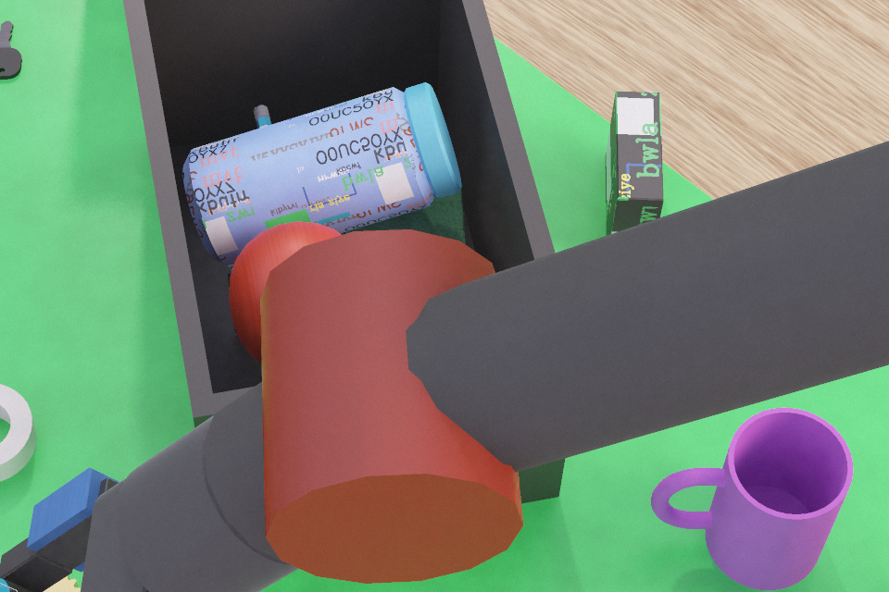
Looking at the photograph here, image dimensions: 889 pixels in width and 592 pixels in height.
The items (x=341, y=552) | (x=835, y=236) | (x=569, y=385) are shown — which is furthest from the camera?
(x=341, y=552)

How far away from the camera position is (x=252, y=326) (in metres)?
1.076

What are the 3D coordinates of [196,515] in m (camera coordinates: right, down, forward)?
(-0.101, 0.090, 0.832)

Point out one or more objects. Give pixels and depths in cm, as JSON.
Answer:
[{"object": "jar", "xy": [323, 169], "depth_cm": 111.0}]

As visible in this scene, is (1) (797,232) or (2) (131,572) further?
(2) (131,572)

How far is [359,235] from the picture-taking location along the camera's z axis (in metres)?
0.798

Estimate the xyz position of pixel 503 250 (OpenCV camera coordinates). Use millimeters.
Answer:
(33, -26, 1162)

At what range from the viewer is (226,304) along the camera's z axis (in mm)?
1244

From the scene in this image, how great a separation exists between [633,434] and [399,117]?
1.281 feet

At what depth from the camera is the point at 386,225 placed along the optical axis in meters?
1.171

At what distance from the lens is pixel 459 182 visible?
1140 mm

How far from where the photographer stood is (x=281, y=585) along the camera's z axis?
1151mm

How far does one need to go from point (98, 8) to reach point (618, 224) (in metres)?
0.391

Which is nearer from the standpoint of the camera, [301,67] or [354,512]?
[354,512]

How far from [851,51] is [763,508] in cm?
147.0

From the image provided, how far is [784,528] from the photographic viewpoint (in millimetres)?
1088

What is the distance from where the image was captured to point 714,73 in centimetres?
243.3

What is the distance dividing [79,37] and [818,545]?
0.591 metres
